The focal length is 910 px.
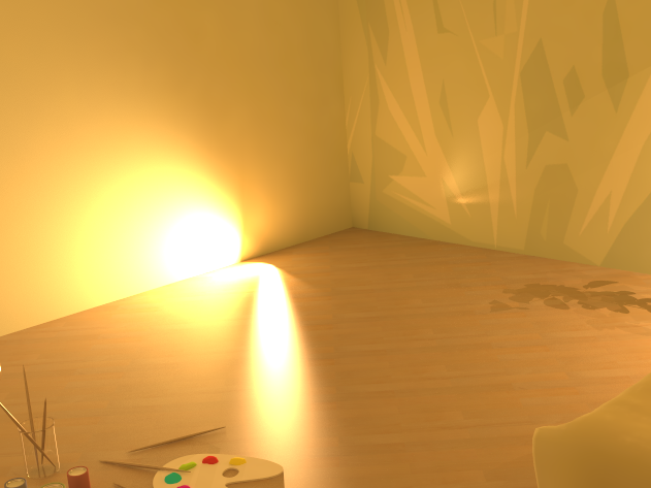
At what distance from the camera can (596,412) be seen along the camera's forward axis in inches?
76.5

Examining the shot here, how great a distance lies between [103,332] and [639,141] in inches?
98.8

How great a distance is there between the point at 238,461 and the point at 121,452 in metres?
0.40

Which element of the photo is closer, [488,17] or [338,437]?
[338,437]

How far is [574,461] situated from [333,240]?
11.2 feet

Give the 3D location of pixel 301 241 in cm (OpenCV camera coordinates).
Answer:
(-14, -1, 522)

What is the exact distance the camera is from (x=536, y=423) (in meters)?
2.84

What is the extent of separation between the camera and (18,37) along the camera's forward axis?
385 cm

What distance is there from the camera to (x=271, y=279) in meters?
4.55

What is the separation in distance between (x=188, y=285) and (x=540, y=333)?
1.80 m

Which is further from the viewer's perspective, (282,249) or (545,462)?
(282,249)

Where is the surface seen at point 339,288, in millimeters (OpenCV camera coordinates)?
(68, 210, 4330)

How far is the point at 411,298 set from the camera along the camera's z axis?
4.11 meters

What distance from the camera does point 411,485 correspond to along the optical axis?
2529mm

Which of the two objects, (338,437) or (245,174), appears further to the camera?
(245,174)

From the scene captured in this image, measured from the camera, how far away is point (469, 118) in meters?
4.73

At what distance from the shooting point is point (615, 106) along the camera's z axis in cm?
415

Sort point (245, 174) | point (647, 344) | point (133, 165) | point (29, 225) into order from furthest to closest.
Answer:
point (245, 174)
point (133, 165)
point (29, 225)
point (647, 344)

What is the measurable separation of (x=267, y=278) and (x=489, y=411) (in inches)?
73.1

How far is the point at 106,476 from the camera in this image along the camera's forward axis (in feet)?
8.82

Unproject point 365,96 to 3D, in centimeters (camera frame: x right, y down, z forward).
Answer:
(23, -84, 519)

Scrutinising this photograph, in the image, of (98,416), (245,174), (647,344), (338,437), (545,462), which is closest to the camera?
(545,462)

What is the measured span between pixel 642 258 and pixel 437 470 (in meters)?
2.07
